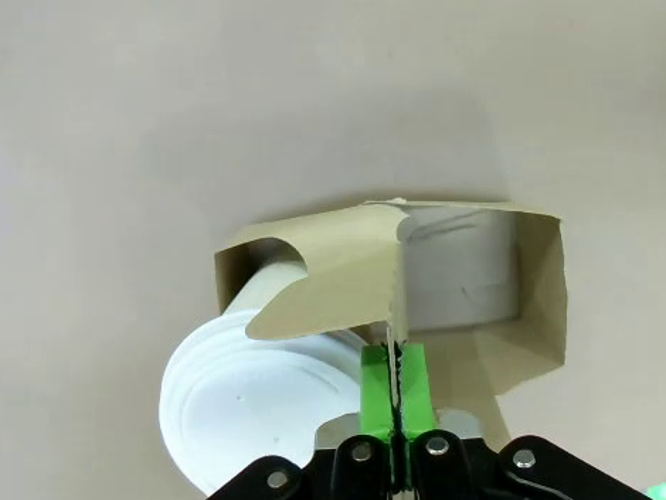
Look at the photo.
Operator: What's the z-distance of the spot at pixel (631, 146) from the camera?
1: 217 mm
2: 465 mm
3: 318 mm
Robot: 3
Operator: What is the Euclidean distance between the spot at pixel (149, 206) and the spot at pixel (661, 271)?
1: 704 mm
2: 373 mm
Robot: 2
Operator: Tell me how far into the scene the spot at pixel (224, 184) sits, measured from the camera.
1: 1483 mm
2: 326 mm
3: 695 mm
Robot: 2
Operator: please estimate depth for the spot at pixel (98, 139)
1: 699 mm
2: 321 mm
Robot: 2
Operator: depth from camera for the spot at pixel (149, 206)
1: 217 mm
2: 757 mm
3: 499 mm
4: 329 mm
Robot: 4
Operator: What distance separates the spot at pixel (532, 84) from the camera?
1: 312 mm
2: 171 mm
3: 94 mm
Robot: 1
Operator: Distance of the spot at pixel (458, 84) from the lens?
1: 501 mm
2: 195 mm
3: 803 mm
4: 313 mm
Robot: 4
